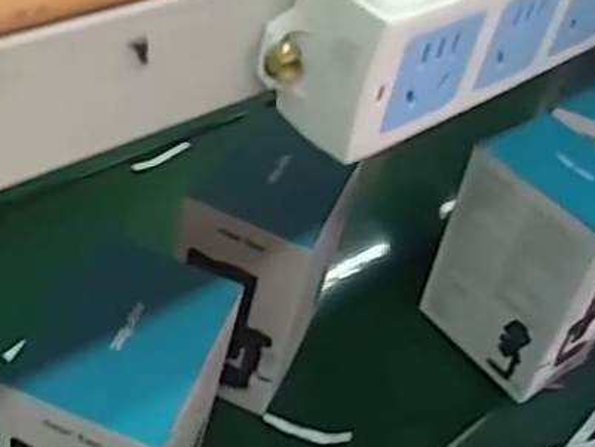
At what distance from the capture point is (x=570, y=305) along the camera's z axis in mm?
799

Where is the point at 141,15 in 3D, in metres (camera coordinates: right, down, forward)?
(-0.035, -0.047, 0.186)

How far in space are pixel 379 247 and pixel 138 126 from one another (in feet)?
2.573

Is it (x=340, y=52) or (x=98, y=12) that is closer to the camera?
(x=98, y=12)

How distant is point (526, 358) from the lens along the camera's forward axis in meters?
0.863

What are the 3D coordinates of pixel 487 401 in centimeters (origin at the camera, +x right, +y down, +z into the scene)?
(20.3, 18.9, 92.9)

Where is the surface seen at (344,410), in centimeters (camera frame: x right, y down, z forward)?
(5.8, 23.0, 107.0)

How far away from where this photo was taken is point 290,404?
43.94 inches

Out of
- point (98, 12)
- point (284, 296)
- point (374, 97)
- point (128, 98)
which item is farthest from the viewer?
point (284, 296)

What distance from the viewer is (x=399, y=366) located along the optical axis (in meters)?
1.006

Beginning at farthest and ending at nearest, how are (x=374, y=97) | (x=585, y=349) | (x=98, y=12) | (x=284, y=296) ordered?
(x=585, y=349) → (x=284, y=296) → (x=374, y=97) → (x=98, y=12)

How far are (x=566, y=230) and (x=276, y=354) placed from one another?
0.281m

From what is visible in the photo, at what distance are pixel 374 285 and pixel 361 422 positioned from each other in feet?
0.592

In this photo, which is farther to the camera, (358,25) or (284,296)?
(284,296)

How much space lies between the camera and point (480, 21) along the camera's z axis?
0.233 m

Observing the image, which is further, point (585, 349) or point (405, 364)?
point (405, 364)

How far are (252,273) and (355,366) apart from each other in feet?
1.266

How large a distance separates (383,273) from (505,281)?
6.76 inches

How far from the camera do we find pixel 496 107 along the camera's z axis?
82.2 centimetres

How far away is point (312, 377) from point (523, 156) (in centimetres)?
43.4

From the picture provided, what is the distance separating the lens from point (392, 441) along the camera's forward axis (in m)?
1.034

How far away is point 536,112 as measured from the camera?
0.843 meters

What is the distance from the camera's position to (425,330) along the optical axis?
3.164ft
